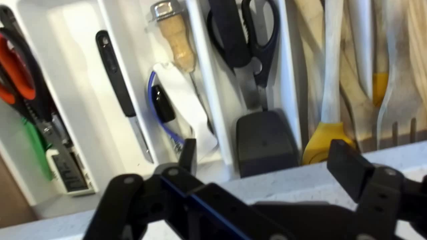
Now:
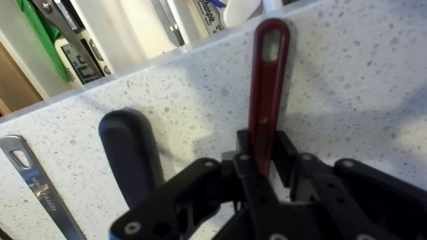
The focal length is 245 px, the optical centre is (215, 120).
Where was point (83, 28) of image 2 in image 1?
[73, 145]
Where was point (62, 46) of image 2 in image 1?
[52, 155]
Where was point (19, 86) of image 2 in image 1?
[7, 190]
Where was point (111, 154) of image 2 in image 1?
out of view
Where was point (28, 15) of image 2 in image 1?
[28, 128]
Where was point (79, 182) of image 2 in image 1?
out of view
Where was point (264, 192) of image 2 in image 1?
on the gripper
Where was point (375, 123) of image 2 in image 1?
out of view
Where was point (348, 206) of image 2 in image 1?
on the gripper
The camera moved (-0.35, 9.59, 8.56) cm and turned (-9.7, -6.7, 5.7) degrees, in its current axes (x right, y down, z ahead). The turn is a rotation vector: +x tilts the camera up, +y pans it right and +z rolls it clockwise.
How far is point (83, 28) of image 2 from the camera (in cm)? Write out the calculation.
Same point in image 1: (73, 145)
Lens distortion: small
Without the rotation = (73, 145) rotated by (9.7, 6.7, -5.7) degrees = (111, 115)
Parallax in y = 115 - 28 = 87 px
Pixels from centre = 115 - 120 = -5 px
Depth = (focal length * move down - pixels from centre * move ahead) / parallax = (245 * 9.59 - (-5) * 8.56) / 87 = (2349.55 - (-42.8)) / 87 = 2392.35 / 87 = 27.5 cm
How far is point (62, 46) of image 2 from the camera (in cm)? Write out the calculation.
Same point in image 1: (52, 155)
Lens distortion: small
Without the rotation = (52, 155) rotated by (9.7, 6.7, -5.7) degrees = (94, 126)
Parallax in y = 126 - 46 = 80 px
Pixels from centre = 126 - 120 = 6 px
Depth = (focal length * move down - pixels from centre * move ahead) / parallax = (245 * 9.59 - 6 * 8.56) / 80 = (2349.55 - 51.36) / 80 = 2298.19 / 80 = 28.7 cm
